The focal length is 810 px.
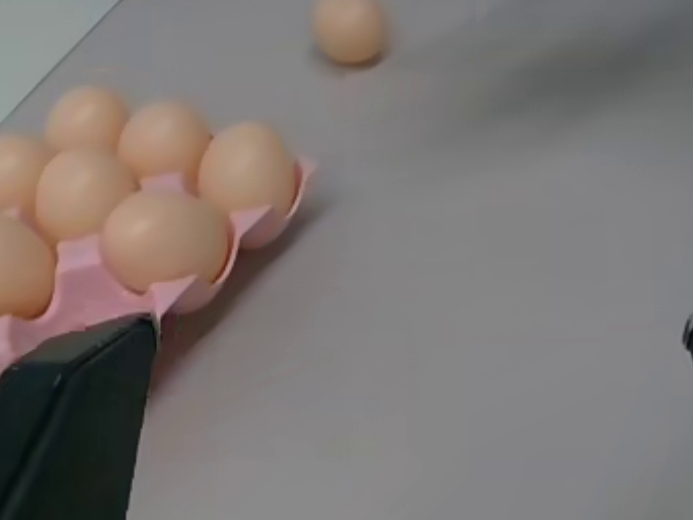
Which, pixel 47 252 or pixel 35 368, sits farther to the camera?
pixel 47 252

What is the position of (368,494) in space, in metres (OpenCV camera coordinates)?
(0.007, 0.072, 0.242)

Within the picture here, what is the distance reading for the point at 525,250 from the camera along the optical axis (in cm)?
31.5

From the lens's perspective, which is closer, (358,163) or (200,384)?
(200,384)

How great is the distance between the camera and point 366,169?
370 millimetres

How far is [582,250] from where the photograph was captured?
1.020 ft

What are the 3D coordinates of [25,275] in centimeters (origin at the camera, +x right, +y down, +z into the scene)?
(-11.4, 0.6, 28.3)

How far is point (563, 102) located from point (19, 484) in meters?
0.365

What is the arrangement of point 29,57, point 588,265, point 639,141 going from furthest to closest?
point 29,57 > point 639,141 > point 588,265

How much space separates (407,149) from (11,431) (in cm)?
32.1

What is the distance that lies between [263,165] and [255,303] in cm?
5.4

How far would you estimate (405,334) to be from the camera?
29.1cm

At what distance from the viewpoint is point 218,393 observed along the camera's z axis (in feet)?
0.925

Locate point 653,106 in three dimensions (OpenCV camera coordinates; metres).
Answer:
(0.143, -0.072, 0.378)

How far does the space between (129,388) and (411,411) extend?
182 millimetres

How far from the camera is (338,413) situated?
26.7 cm

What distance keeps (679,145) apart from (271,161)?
17.9 cm

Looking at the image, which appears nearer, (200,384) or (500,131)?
(200,384)

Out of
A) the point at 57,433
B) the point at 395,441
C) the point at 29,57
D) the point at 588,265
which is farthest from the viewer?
the point at 29,57

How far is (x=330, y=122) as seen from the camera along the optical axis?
40.2cm

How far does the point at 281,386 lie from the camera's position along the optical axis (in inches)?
11.01

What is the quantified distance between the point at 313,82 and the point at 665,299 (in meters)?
0.225

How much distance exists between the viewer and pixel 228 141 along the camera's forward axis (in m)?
0.321
